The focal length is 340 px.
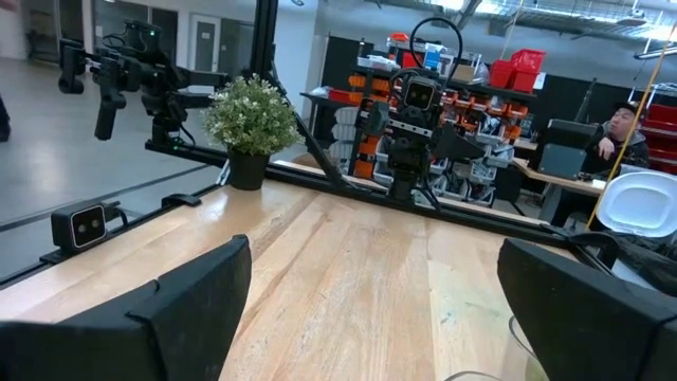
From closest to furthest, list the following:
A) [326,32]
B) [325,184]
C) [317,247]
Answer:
[317,247], [325,184], [326,32]

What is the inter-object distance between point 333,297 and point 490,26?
4.872 meters

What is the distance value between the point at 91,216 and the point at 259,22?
51.2cm

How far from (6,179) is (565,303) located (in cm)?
355.9

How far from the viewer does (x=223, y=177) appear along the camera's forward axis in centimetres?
72.3

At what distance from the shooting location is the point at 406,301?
0.433 m

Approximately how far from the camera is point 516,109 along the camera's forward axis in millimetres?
2055

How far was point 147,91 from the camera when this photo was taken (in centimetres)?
78.4

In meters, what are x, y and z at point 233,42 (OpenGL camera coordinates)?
(-1.530, 2.111, -4.827)

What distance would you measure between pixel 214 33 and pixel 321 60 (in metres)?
1.604

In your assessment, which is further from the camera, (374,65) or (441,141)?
(374,65)

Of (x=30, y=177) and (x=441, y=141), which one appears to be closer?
(x=441, y=141)

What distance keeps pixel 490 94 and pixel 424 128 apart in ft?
5.673

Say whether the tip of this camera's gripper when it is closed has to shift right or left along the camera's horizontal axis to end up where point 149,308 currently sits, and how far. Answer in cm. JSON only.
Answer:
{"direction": "left", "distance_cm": 4.5}

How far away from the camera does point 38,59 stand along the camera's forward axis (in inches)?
181.35

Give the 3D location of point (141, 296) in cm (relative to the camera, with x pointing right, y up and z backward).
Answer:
(-3.9, -2.1, -6.6)

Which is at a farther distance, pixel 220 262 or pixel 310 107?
pixel 310 107

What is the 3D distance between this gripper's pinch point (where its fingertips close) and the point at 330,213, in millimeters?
562

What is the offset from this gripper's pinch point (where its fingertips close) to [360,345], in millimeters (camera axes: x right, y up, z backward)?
(9, -138, -235)

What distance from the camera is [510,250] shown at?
98 millimetres

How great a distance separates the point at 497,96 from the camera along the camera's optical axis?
2046 millimetres

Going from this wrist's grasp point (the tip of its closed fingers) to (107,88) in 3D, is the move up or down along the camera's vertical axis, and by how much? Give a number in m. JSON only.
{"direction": "up", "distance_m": 0.219}

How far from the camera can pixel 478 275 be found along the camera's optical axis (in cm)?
52.9

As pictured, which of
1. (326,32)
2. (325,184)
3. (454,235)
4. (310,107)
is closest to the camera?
(454,235)

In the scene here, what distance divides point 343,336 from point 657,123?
4.749 meters

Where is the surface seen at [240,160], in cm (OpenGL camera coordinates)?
(-19.9, 6.1, -67.9)

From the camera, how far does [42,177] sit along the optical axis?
2.690 metres
